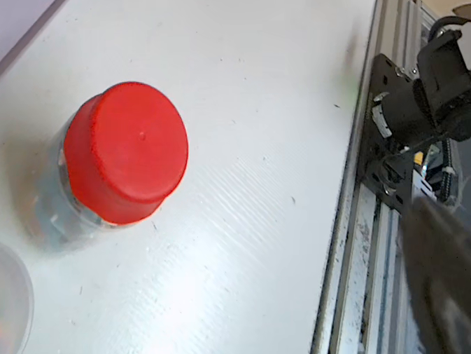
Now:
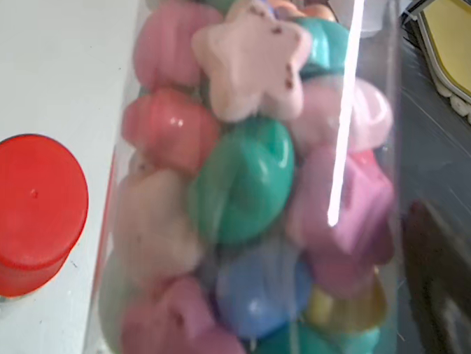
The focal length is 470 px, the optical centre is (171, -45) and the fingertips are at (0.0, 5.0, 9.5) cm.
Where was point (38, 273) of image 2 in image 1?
[136, 206]
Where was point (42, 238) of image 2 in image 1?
[144, 177]
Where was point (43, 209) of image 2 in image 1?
[148, 152]
